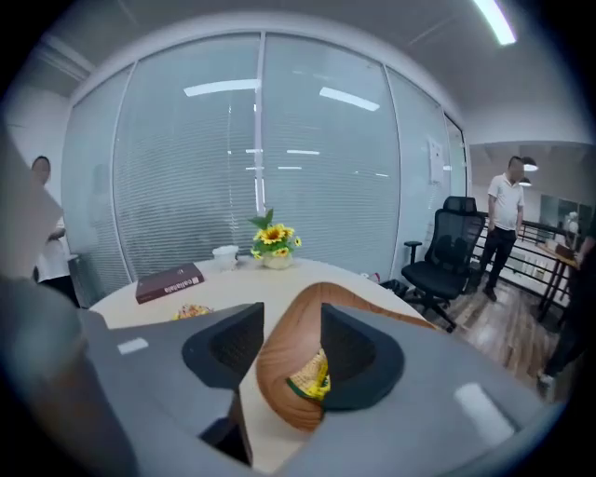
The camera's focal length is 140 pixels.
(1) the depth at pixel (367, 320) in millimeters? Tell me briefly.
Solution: 71 mm.
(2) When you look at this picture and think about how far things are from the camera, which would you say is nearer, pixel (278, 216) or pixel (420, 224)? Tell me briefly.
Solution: It looks like pixel (278, 216) is nearer.
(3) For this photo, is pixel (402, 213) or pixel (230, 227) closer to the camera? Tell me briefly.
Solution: Closer: pixel (230, 227)
